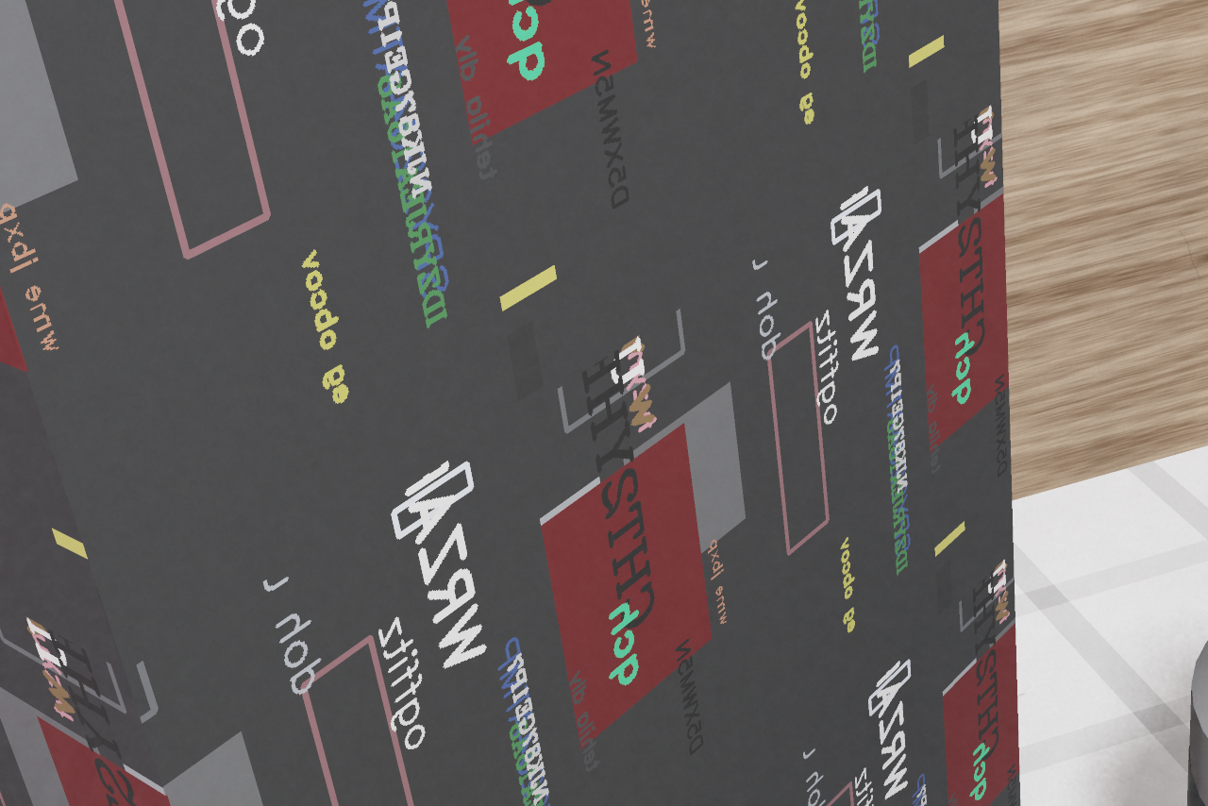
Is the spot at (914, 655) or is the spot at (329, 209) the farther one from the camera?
the spot at (914, 655)

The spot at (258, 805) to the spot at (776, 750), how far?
11.7 cm

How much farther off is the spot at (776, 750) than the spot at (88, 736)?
9.4 cm

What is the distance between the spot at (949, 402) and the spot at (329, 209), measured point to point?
15.6 cm

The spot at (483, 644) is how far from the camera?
24.6 cm

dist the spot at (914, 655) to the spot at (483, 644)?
12.3 cm

